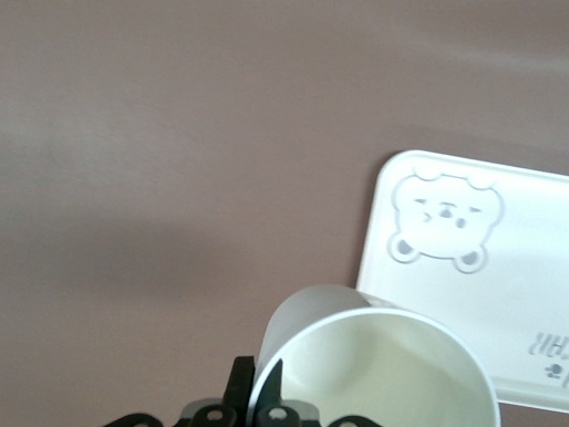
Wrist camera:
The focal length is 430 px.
> If I'm looking through this camera, how far away is the point at [148, 357] in inches?
Around 16.2 inches.
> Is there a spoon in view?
No, there is no spoon in view.
> How far away does the tray at [545, 263] sit from the point where this was shot in inches?
Around 15.6 inches.
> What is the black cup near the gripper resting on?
The cup is white, not black.
> How far is the tray at [545, 263] to the point at [260, 85] in inches?
Around 12.2 inches.
> Let me know the depth of the point at [260, 85]. [inches]
Around 15.3 inches.
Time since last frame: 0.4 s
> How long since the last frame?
0.4 s
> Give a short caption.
Gripper at a cup beside a bear-print tray
